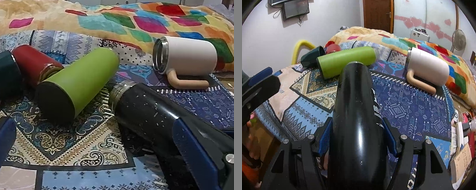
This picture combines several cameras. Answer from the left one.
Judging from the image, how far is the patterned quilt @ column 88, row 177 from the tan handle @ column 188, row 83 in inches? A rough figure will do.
10 inches
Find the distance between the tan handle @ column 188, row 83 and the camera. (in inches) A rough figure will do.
14 inches
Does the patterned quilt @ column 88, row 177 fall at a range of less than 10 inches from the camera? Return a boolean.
true
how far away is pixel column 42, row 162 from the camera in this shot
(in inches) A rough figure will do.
8 inches
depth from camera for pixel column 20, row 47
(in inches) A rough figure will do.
12 inches
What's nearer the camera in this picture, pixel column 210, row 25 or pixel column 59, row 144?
pixel column 59, row 144
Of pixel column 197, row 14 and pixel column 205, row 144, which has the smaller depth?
pixel column 205, row 144
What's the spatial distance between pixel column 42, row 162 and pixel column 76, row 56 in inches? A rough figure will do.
16 inches
